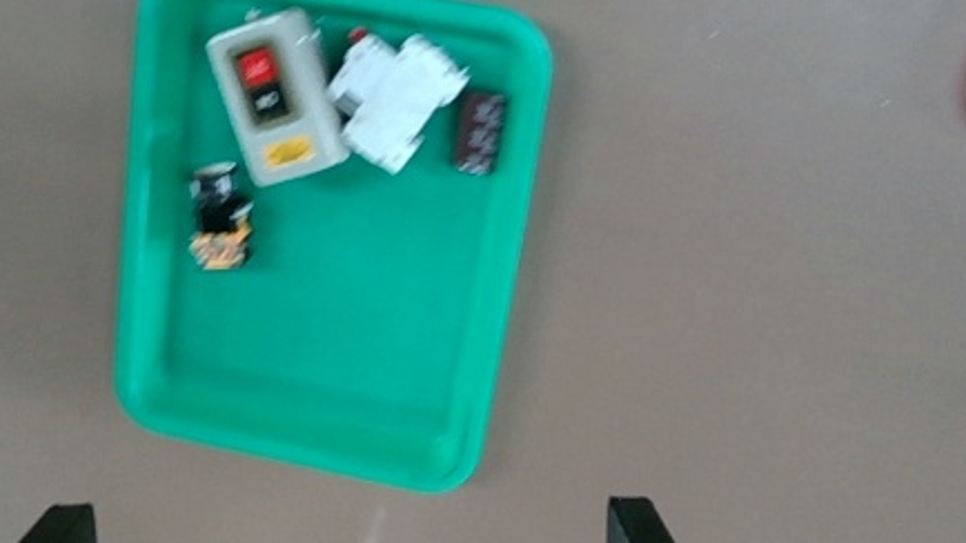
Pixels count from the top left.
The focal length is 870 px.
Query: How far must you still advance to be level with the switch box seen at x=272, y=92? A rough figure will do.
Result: About 36 centimeters
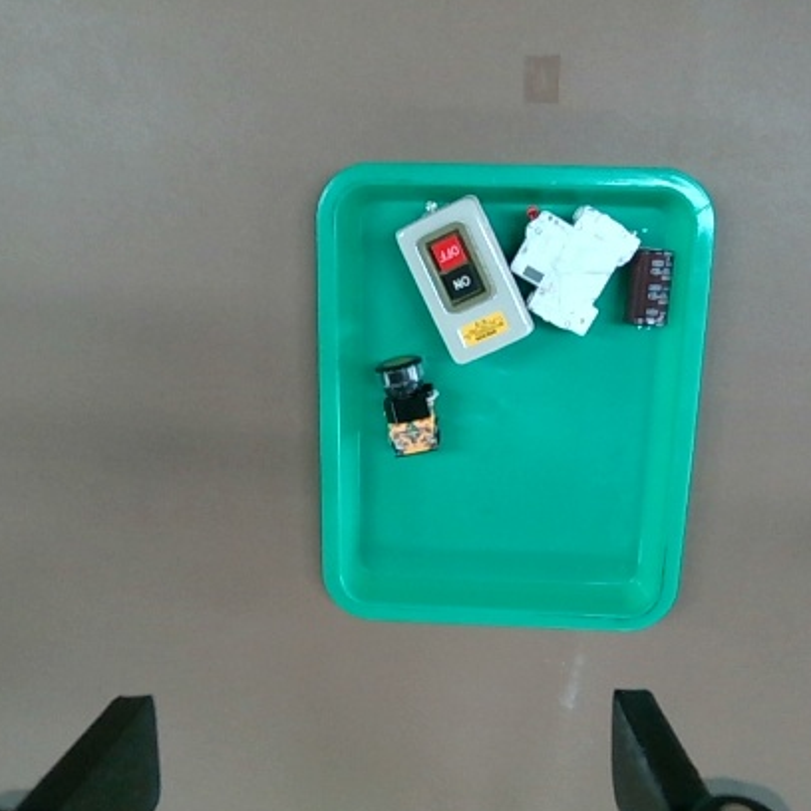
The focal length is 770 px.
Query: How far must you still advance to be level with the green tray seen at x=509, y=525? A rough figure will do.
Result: About 42 centimeters
